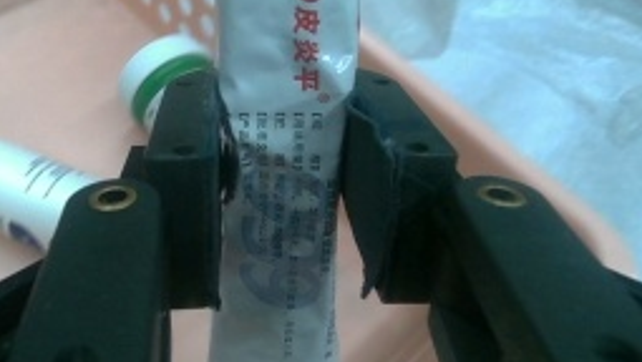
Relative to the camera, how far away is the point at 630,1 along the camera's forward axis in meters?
0.326

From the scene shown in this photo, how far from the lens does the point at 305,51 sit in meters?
0.091

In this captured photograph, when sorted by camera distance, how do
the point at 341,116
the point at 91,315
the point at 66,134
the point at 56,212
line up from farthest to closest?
the point at 66,134 → the point at 56,212 → the point at 341,116 → the point at 91,315

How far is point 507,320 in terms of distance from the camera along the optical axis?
63 millimetres

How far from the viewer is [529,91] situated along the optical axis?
0.279 m

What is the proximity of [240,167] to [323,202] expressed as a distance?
1.7 cm

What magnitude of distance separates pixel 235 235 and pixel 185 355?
0.104 metres

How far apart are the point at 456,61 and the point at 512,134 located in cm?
4.6

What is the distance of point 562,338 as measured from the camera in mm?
57

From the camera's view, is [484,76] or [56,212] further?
[484,76]

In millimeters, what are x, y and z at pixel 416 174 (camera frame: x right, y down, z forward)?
(14, -1, 82)

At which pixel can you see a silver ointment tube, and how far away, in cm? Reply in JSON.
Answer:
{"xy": [285, 86], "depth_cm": 9.3}

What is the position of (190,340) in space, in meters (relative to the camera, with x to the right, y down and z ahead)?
(-0.046, 0.056, 0.191)

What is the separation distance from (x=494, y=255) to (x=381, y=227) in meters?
0.020

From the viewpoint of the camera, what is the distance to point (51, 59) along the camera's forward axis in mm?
236

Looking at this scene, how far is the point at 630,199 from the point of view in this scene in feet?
0.845

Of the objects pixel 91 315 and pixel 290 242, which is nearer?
pixel 91 315

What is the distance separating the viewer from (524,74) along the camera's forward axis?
28.4cm
